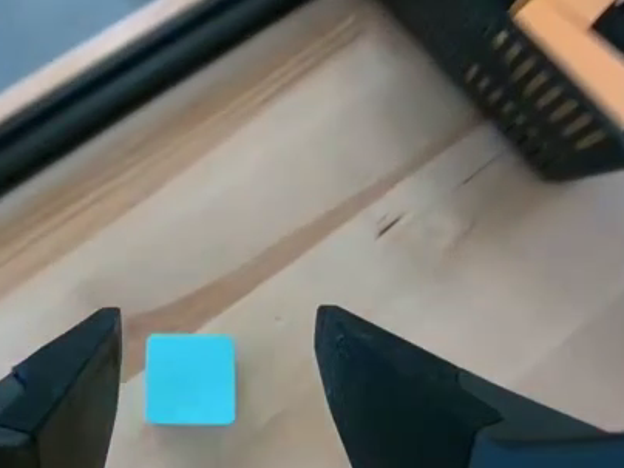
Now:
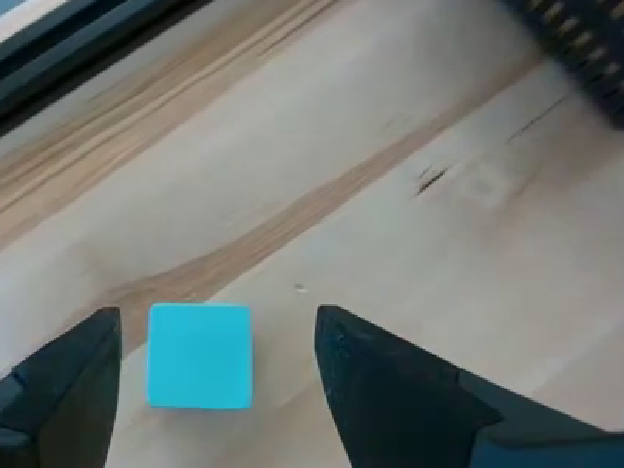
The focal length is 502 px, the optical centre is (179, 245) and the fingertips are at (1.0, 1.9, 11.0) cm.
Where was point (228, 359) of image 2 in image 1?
[215, 381]
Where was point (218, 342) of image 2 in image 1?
[206, 367]
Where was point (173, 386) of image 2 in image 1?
[168, 406]
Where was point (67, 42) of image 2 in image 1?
[74, 109]
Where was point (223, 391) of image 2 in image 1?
[211, 409]
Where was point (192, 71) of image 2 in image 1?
[181, 133]
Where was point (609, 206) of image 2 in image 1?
[540, 246]
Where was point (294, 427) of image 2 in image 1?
[274, 444]
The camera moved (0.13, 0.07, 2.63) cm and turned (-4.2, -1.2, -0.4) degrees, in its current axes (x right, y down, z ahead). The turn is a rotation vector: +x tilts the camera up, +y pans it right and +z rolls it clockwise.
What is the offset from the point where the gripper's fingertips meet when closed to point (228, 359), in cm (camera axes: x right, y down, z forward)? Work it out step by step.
In image 1: (215, 381)
Lens distortion: small
With the camera's turn undone = (215, 381) rotated by (4.2, 1.2, 0.4) degrees = (224, 343)
Disparity in y = 343 - 359 = -16 px
Pixels from centre = 343 - 245 = 98 px
Depth = (focal length × move down - pixels from centre × move ahead) / disparity = (502 × 0.07 - 98 × 2.63) / (-16) = (35.14 - 257.74) / (-16) = -222.6 / (-16) = 13.9 cm
Right of the camera = (x - centre x) × depth / focal length = (228 - 179) × 13.9 / 502 = 1.4 cm
Down from the camera = (y - centre y) × depth / focal length = (359 - 245) × 13.9 / 502 = 3.2 cm
Offset = (right, down, depth) - fingertips = (1.4, 3.2, 13.9) - (1.0, 1.9, 11.0) = (0.4, 1.3, 2.9) cm
Would closing now pinch that exact spot? no
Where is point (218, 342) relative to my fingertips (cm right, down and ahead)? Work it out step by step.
In image 1: (206, 367)
Lens distortion: small, but the parallax is too slight for a reliable depth
Depth by eye ≈ 14.4 cm
Right of the camera = (x - centre x) × depth / focal length = (218 - 179) × 14.4 / 502 = 1.1 cm
Down from the camera = (y - centre y) × depth / focal length = (342 - 245) × 14.4 / 502 = 2.8 cm
Offset = (right, down, depth) - fingertips = (1.1, 2.8, 14.4) - (1.0, 1.9, 11.0) = (0.1, 0.9, 3.4) cm
Would closing now pinch that exact spot? no
